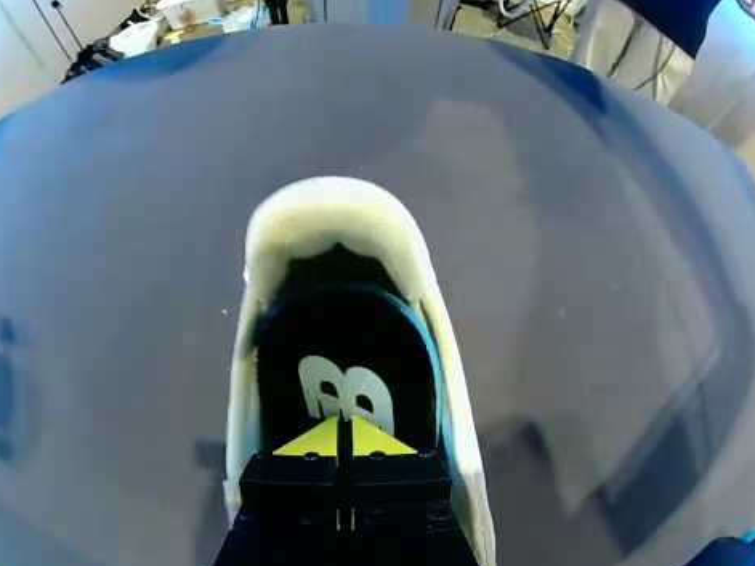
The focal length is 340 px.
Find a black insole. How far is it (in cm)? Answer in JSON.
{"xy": [340, 348], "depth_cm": 10.1}
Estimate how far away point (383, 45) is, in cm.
26.0
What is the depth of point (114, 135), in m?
0.23
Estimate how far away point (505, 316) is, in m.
0.19
